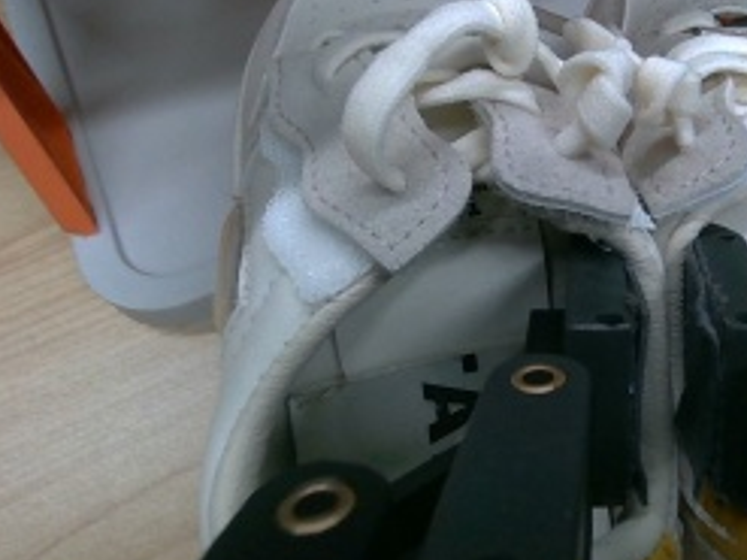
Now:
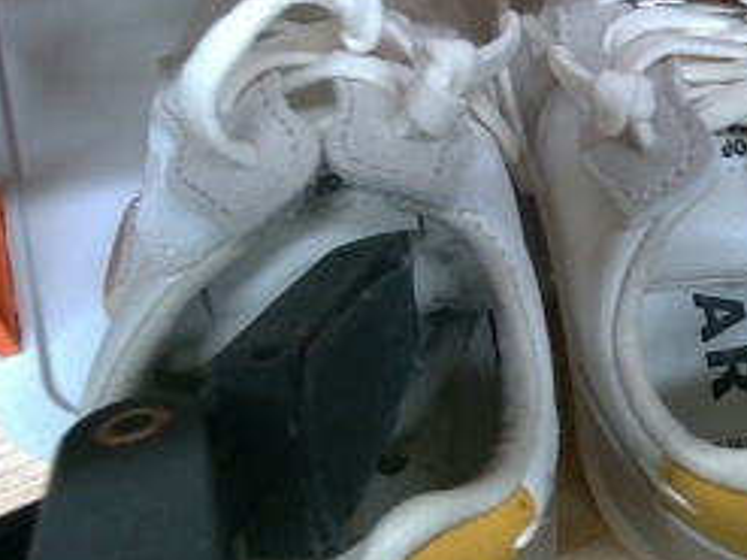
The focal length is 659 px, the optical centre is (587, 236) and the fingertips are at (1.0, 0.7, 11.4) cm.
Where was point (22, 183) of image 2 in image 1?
[81, 111]
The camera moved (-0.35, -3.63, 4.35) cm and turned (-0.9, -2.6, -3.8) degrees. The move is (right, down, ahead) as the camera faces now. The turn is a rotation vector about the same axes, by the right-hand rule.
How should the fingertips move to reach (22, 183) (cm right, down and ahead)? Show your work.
Same point in image 1: (81, 111)
Lens distortion: small
Corrected for the turn = (81, 111) rotated by (0.9, 2.6, 3.8) degrees = (135, 73)
Shift in x = 135 - 22 = 113 px
Pixels from centre = 135 - 587 = -452 px
Depth = (focal length * move right - pixels from centre * move ahead) / shift = (659 * (-0.35) - (-452) * 4.35) / 113 = (-230.65 - (-1966.2)) / 113 = 1735.55 / 113 = 15.4 cm
Right of the camera ≈ -13.4 cm
Down from the camera ≈ -1.3 cm
From the fingertips = (right, down, depth) - fingertips = (-13.4, -1.3, 15.4) - (1.0, 0.7, 11.4) = (-14.4, -2.0, 4.0) cm
Would closing now pinch that exact spot? no
